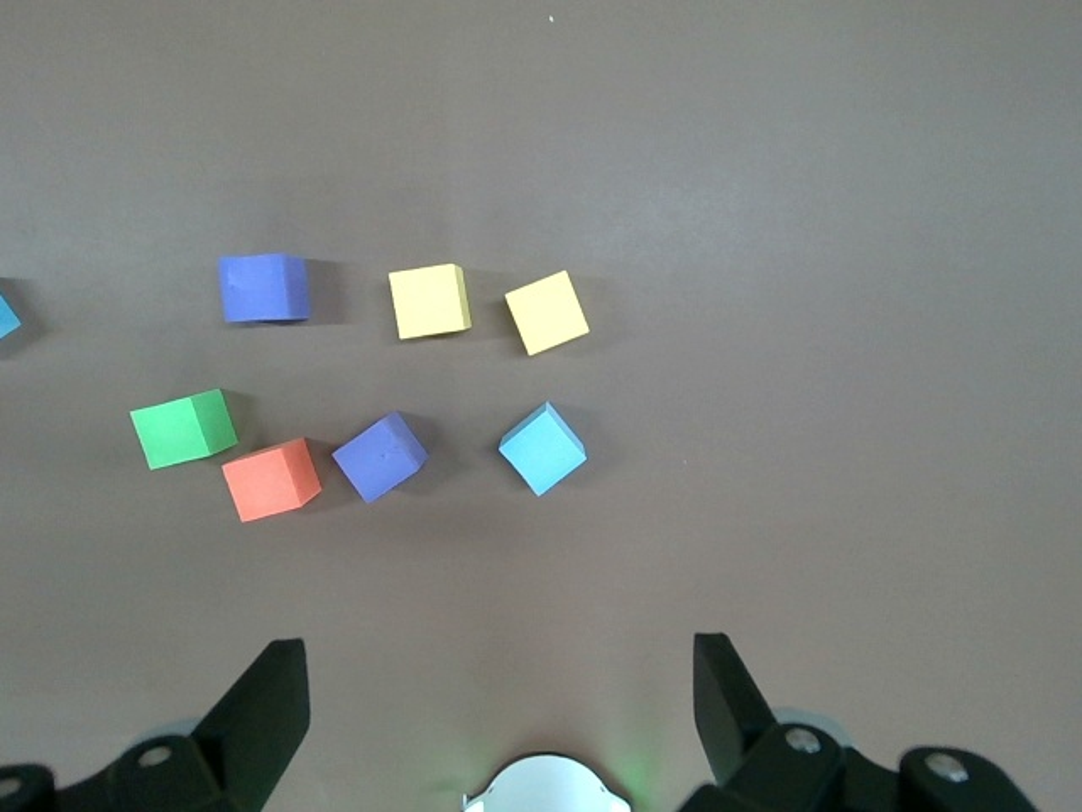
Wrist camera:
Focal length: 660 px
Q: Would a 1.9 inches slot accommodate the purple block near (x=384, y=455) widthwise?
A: no
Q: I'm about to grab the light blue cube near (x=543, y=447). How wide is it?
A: approx. 2.5 inches
